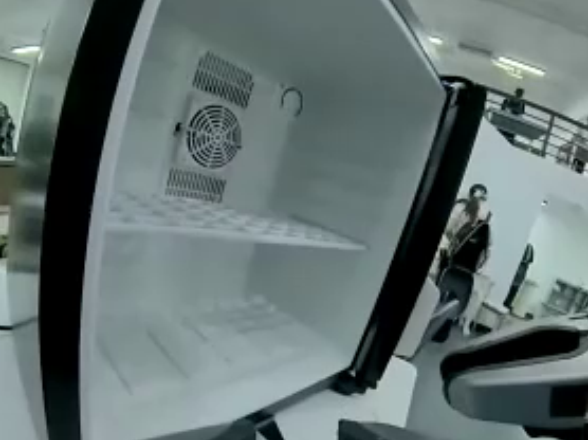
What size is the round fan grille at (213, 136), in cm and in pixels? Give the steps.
Physical size: about 7.7 cm
Endpoints: (213, 106), (213, 168)
Size in the image = 168 - 106 = 62 px
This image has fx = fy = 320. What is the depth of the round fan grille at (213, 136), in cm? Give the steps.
Depth = focal length * physical size / size in the image = 320 * 7.7 / 62 = 39.7 cm
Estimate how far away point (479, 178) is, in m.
3.377
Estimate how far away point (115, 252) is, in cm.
34.8
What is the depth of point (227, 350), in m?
0.392
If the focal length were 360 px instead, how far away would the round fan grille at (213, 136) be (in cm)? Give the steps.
Depth = focal length * physical size / size in the image = 360 * 7.7 / 62 = 44.7 cm
